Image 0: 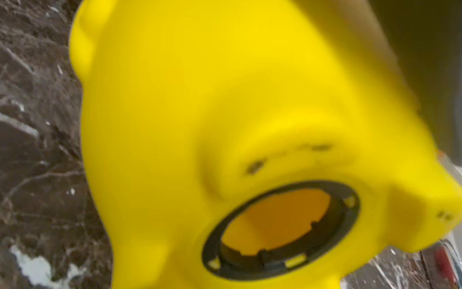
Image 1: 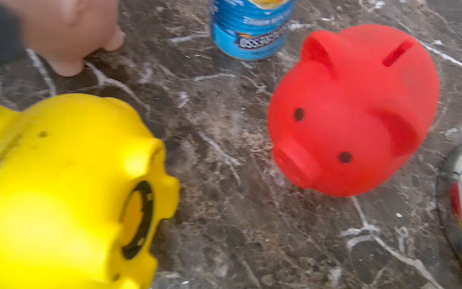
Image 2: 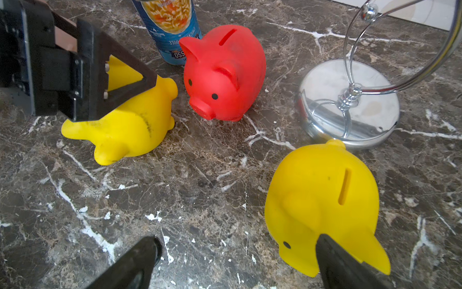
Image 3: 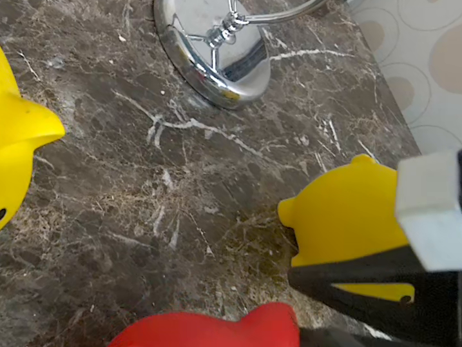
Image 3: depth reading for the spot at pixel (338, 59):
27.2 in
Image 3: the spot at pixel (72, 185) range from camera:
10.8 in
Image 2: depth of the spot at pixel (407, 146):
9.6 in
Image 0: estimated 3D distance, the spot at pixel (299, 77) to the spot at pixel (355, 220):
1.3 in
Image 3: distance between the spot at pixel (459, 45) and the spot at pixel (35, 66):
28.4 in
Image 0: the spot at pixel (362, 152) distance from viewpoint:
2.9 in
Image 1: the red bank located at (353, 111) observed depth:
6.1 in
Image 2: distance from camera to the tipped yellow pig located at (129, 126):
8.0 in
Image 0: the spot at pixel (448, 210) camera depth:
3.2 in
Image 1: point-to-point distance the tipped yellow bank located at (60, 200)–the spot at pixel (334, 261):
7.6 in
